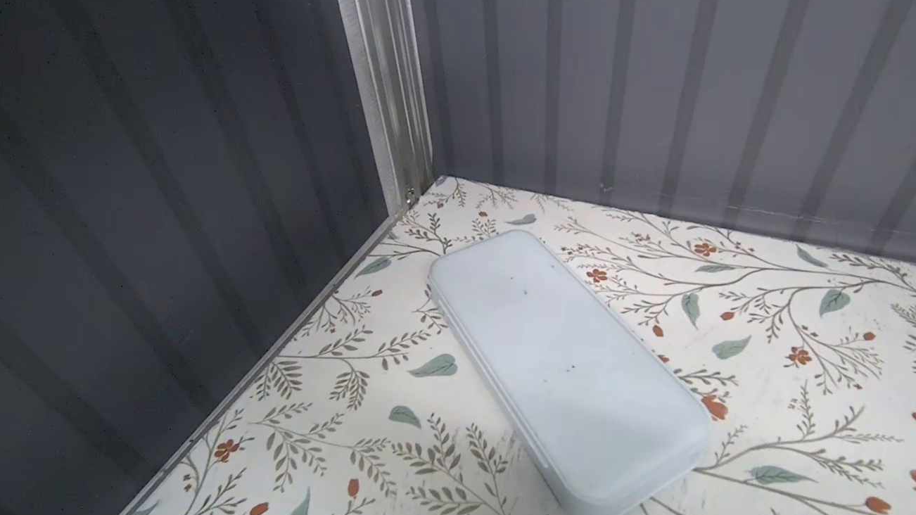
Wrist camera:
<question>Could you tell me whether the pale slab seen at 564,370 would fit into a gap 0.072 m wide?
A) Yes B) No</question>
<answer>B</answer>
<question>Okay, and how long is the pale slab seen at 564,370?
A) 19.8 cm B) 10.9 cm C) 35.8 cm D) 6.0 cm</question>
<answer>A</answer>
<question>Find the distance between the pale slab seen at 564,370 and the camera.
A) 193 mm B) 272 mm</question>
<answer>B</answer>
